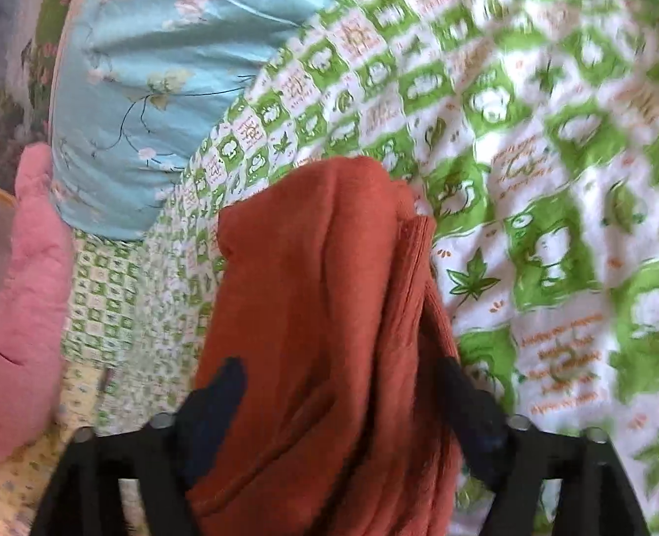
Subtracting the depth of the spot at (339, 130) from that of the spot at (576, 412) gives -0.167 m.
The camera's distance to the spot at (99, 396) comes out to 0.614 m.
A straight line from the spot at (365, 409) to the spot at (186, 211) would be 0.443 m long.
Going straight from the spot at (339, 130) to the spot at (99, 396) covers 0.898 m.
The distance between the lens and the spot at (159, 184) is 0.492 m.
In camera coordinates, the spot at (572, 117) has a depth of 0.102 m.
